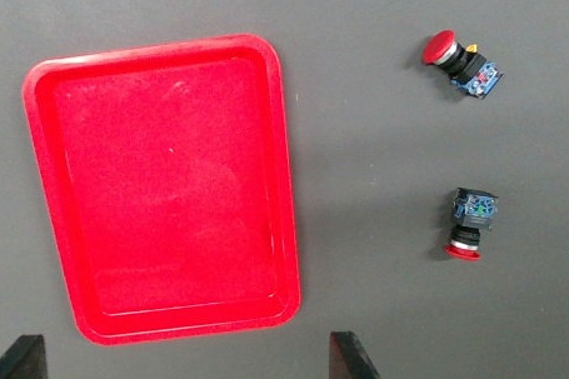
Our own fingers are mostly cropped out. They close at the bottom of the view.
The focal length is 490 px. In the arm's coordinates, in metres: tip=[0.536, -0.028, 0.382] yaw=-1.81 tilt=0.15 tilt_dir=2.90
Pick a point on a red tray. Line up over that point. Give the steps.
Red tray: pixel (159, 141)
Going straight down, the gripper lands at: (210, 155)
Gap right in the image ≈ -0.055 m
Gap up in the image ≈ 0.016 m
Image right, in the arm's axes = (cos(yaw), sin(yaw)) = (cos(-1.81), sin(-1.81)) = (-0.237, -0.972)
Image up, in the arm's axes = (-sin(yaw), cos(yaw)) = (0.972, -0.237)
Move = gap right × image right + gap up × image up = -0.055 × (-0.237, -0.972) + 0.016 × (0.972, -0.237) = (0.029, 0.050) m
New position = tip + move = (0.536, -0.028) + (0.029, 0.050) = (0.565, 0.022) m
Length of the move = √(0.029² + 0.050²) = 0.058 m
Lined up to begin with (within 0.02 m)? 0.058 ≥ 0.02, so no
